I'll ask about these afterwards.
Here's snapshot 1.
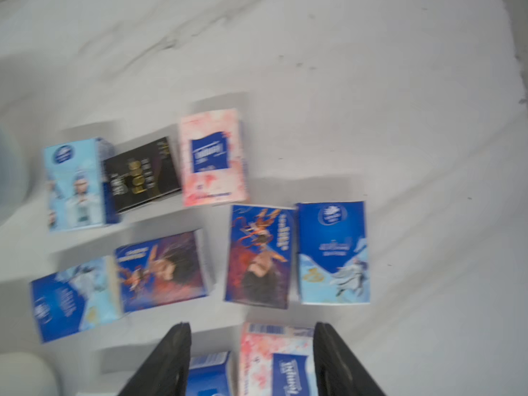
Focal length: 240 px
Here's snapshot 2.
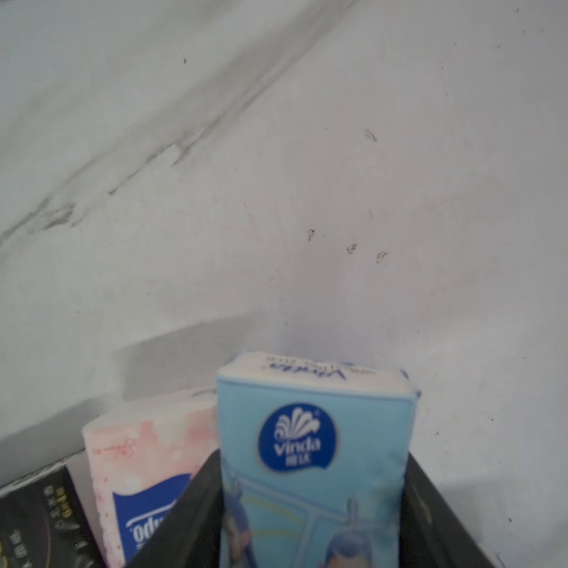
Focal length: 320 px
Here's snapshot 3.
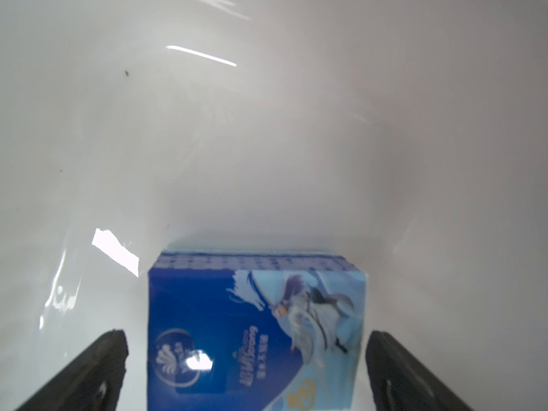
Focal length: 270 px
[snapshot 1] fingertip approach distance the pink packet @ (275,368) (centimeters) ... 4.9
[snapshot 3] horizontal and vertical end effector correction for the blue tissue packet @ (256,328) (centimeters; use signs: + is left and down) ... (-0.2, -0.7)
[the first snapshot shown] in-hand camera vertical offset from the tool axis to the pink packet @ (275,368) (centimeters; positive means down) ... +10.3
